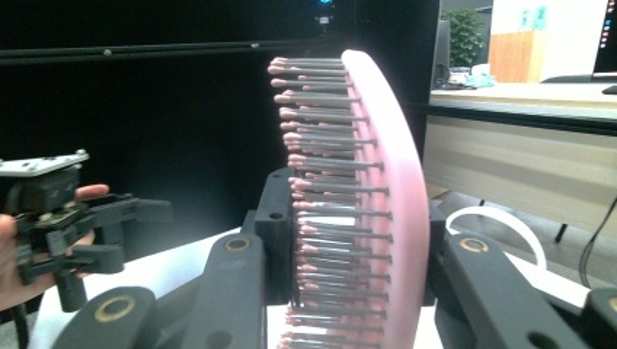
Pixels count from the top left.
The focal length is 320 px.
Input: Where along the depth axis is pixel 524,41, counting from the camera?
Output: 134.7 in.
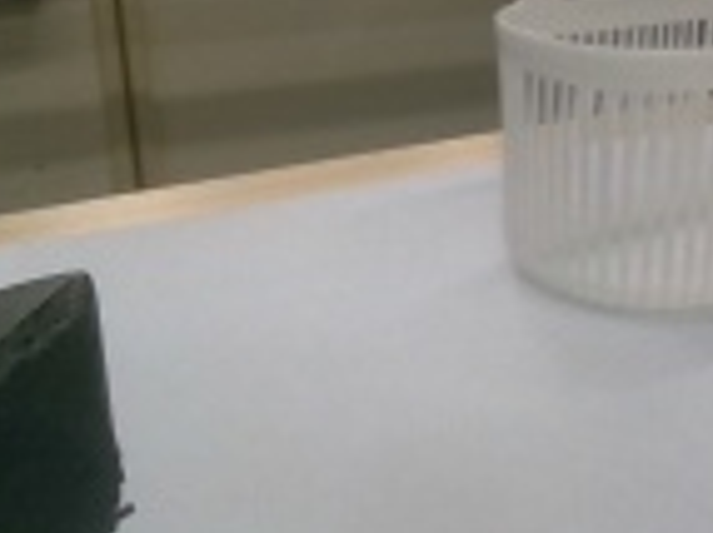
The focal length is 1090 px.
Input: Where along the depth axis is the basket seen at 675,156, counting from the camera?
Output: 13.0 in.
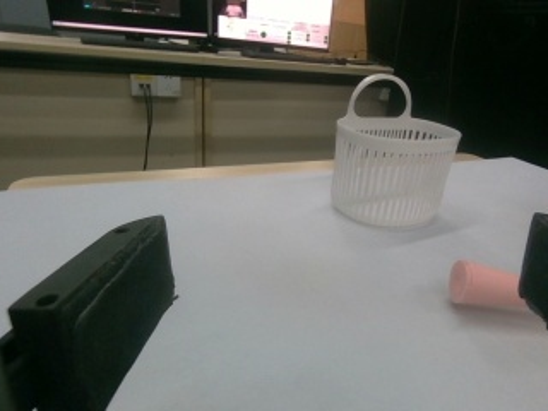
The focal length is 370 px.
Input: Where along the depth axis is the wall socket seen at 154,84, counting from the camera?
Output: 54.1 in.
